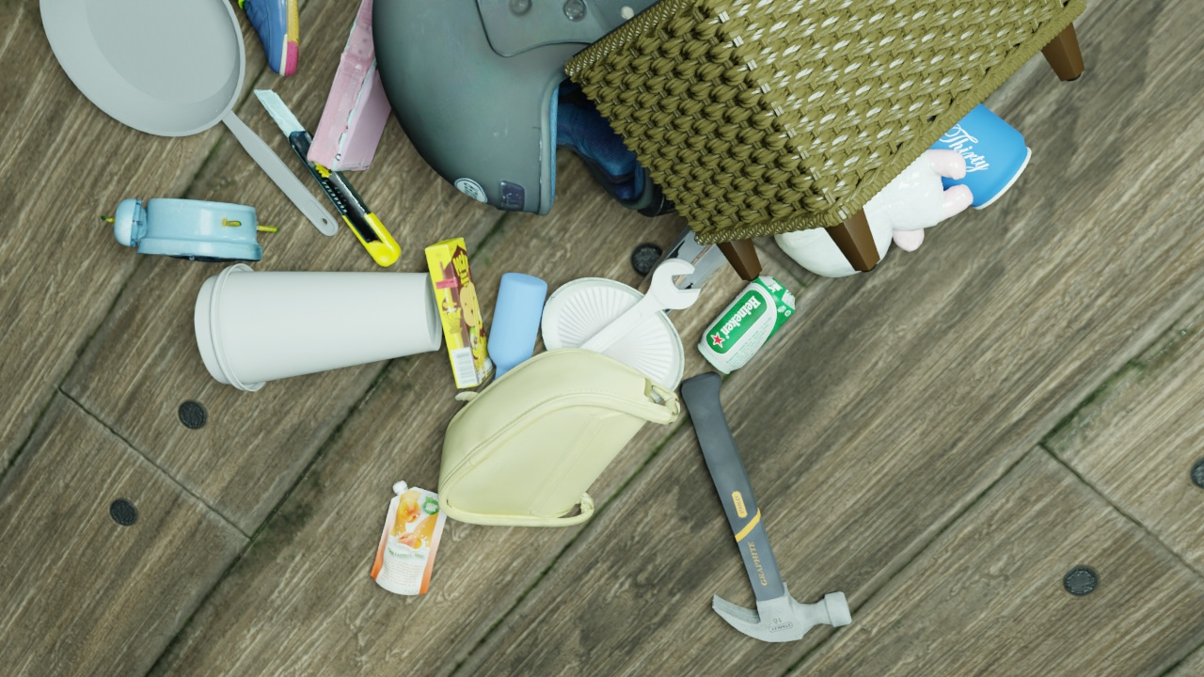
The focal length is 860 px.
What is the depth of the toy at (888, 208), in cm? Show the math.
Edge pixels: (790, 257), (964, 159)
Actual size parallel to the image plane ≈ 18.2 cm
Apparent size = √((964 − 790)² + (257 − 159)²) = 200 px
Distance from the camera = focal length × actual size / apparent size = 860 × 18.2 / 200 = 78.3 cm
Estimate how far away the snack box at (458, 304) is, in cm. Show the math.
Edge pixels: (443, 240), (476, 387)
Actual size parallel to the image plane ≈ 15.6 cm
Apparent size = √((476 − 443)² + (387 − 240)²) = 151 px
Distance from the camera = focal length × actual size / apparent size = 860 × 15.6 / 151 = 88.8 cm
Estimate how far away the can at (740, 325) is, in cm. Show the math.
Edge pixels: (783, 285), (709, 363)
Actual size parallel to the image plane ≈ 10.8 cm
Apparent size = √((783 − 709)² + (363 − 285)²) = 108 px
Distance from the camera = focal length × actual size / apparent size = 860 × 10.8 / 108 = 86.0 cm
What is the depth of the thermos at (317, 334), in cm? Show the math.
Edge pixels: (196, 338), (431, 286)
Actual size parallel to the image plane ≈ 24.8 cm
Apparent size = √((431 − 196)² + (338 − 286)²) = 241 px
Distance from the camera = focal length × actual size / apparent size = 860 × 24.8 / 241 = 88.5 cm
